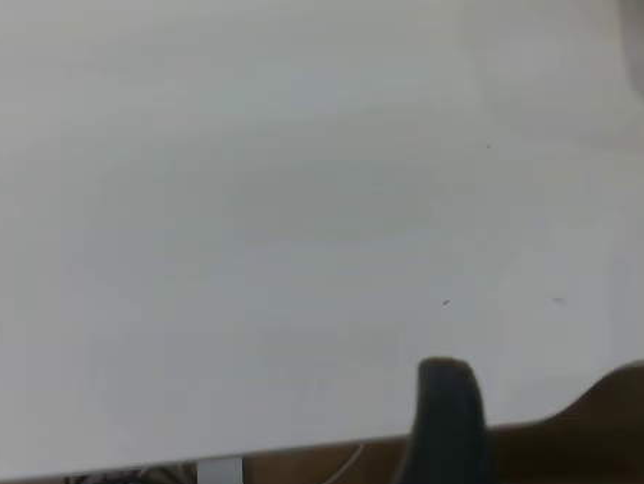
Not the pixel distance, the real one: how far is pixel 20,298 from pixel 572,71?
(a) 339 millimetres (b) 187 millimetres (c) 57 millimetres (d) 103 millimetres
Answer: (a)
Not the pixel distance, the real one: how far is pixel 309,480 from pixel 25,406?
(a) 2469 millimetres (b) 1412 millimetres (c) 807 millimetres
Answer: (c)
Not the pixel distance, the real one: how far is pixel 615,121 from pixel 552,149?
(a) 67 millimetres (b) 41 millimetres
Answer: (b)
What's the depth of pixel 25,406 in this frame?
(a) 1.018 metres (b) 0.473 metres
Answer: (b)
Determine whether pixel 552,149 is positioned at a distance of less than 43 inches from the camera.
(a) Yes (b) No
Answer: (a)
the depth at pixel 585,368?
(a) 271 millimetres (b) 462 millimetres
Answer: (b)
